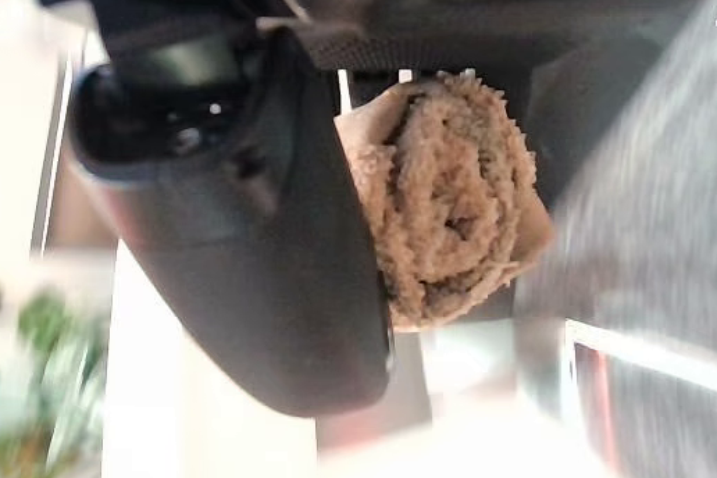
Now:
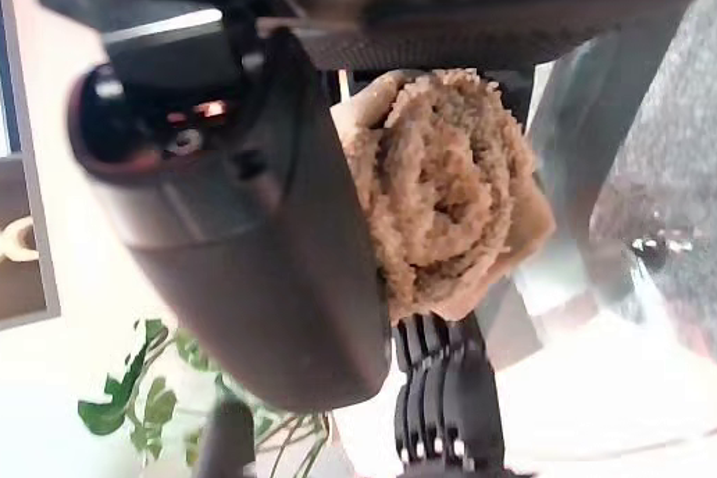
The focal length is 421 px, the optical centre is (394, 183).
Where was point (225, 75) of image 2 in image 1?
on the gripper
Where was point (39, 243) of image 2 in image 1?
out of view
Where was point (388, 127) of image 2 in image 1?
moved
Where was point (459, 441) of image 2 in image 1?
out of view
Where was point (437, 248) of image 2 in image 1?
moved
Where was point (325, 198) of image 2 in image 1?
on the gripper
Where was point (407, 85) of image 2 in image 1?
moved
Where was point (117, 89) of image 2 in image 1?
on the gripper
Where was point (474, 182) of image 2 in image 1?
moved
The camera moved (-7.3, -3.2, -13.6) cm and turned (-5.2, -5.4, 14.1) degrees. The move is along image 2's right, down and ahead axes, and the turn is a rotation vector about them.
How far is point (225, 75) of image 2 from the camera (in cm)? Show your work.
Same point in image 1: it moves with the camera, so can't triangulate
Depth ≈ 5.5 cm
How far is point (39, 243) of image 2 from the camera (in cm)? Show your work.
Same point in image 1: out of view, so can't triangulate
Depth ≈ 126.0 cm
